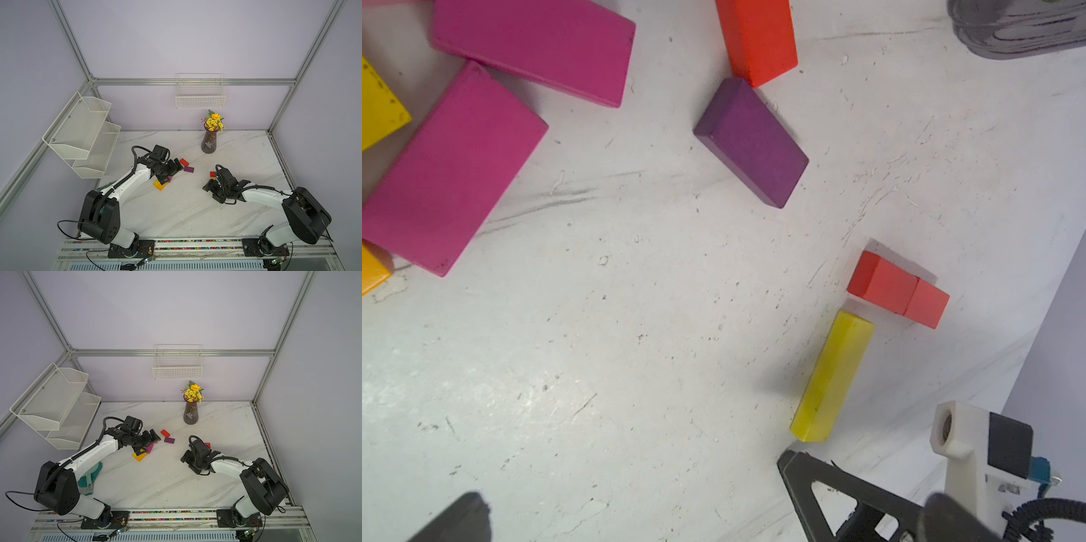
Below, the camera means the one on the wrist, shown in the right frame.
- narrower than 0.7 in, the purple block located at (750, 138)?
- no
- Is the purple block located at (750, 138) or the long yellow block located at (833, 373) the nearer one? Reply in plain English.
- Comparing how far the purple block located at (750, 138) and the long yellow block located at (833, 373) are from the camera, the nearer is the purple block.
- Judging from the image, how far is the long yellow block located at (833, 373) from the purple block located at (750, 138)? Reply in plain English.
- The real-world distance between the long yellow block located at (833, 373) and the purple block located at (750, 138) is approximately 171 mm.
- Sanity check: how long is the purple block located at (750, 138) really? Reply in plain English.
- Measured along its longest side, the purple block located at (750, 138) is about 59 mm.
